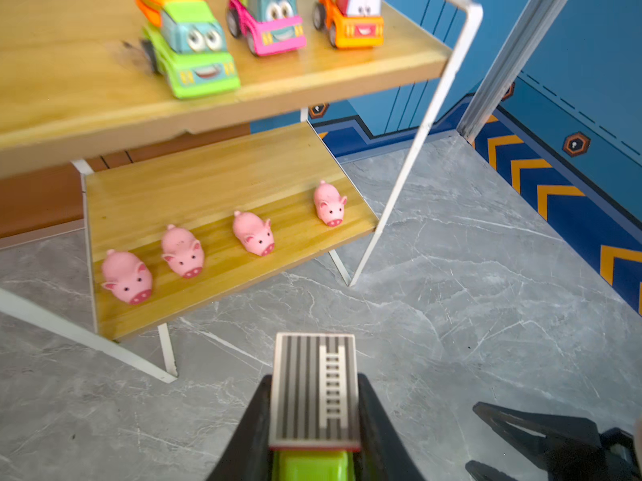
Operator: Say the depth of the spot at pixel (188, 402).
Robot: roughly 13.5 inches
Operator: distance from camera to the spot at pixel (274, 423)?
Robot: roughly 2.9 inches
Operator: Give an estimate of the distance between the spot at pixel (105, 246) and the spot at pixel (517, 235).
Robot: roughly 26.6 inches
